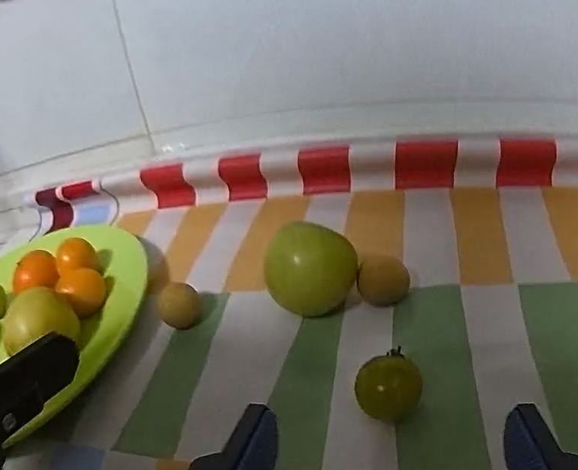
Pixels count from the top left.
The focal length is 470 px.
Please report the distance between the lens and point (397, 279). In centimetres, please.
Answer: 23.3 centimetres
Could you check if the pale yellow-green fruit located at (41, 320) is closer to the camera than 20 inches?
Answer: Yes
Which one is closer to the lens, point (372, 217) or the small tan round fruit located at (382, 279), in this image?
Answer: The small tan round fruit located at (382, 279)
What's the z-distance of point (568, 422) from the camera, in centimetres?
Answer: 15.6 centimetres
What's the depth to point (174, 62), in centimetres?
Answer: 34.1 centimetres
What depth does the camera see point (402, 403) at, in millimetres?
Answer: 173 millimetres
